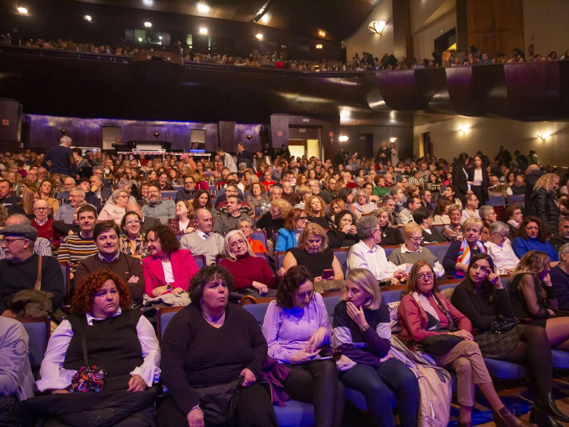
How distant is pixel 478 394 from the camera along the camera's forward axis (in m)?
2.56

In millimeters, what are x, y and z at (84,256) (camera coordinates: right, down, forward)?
(-1314, 282, 2956)

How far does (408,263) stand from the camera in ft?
10.7

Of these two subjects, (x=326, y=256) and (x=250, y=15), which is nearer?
(x=326, y=256)

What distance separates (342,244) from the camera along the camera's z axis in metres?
3.96

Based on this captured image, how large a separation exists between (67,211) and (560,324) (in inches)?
158

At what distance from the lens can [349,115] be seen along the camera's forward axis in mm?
14804

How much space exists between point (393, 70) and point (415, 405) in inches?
457

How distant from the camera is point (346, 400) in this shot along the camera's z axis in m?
2.17

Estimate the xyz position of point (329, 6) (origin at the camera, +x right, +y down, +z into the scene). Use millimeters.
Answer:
(1495, -6788, 14547)

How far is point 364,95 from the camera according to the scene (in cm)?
1311

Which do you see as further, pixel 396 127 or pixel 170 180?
pixel 396 127

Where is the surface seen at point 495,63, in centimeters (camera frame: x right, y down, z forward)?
(510, -361, 1063)

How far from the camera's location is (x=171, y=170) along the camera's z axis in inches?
283

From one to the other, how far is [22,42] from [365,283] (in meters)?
13.0

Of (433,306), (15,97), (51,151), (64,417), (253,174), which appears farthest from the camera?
(15,97)

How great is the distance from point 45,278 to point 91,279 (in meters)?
0.64

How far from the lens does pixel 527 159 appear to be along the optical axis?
37.4 feet

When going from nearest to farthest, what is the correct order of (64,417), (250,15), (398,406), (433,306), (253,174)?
1. (64,417)
2. (398,406)
3. (433,306)
4. (253,174)
5. (250,15)

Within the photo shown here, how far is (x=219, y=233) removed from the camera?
157 inches

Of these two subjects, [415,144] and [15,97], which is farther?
[415,144]

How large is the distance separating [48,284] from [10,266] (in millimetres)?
230

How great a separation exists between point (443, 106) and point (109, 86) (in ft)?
29.2
